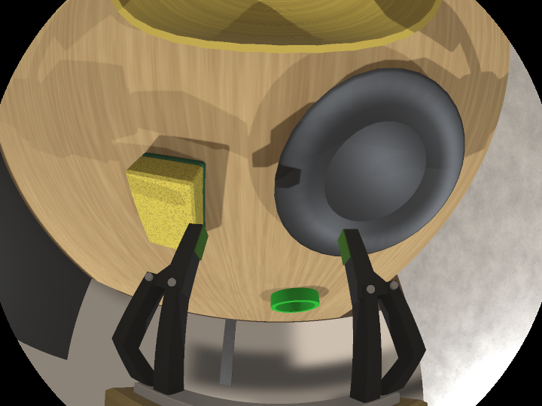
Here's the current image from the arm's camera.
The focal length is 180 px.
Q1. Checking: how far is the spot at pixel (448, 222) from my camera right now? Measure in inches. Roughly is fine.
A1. Roughly 15 inches

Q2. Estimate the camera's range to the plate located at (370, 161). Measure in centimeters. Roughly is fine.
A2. Roughly 12 centimeters

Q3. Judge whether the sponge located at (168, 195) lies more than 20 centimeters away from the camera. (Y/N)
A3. N

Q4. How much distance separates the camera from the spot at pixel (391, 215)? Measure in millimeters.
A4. Roughly 160 millimeters

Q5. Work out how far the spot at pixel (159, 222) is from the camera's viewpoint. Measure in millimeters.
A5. Roughly 133 millimeters

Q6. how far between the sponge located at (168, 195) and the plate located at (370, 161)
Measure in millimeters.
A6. Roughly 153 millimeters

